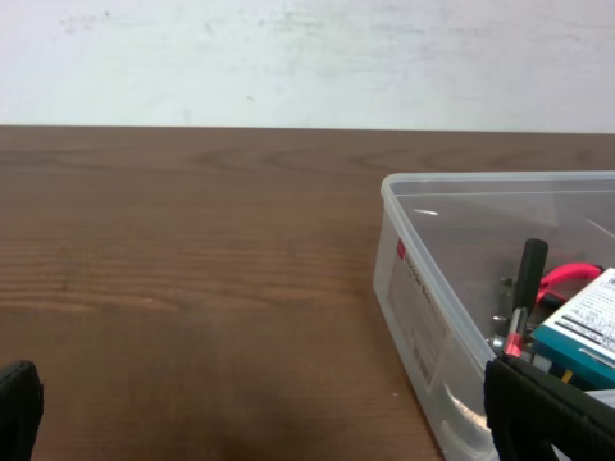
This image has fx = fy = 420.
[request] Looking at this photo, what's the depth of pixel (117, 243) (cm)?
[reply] Pixel (117, 243) sits 37.3 cm from the camera.
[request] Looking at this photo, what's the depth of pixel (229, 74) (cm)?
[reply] Pixel (229, 74) sits 55.9 cm from the camera.
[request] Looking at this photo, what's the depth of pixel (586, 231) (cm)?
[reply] Pixel (586, 231) sits 37.7 cm from the camera.
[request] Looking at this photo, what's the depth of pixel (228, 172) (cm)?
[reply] Pixel (228, 172) sits 49.8 cm from the camera.
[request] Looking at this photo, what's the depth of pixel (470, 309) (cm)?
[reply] Pixel (470, 309) sits 34.9 cm from the camera.
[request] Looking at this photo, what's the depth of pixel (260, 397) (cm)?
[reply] Pixel (260, 397) sits 26.6 cm from the camera.
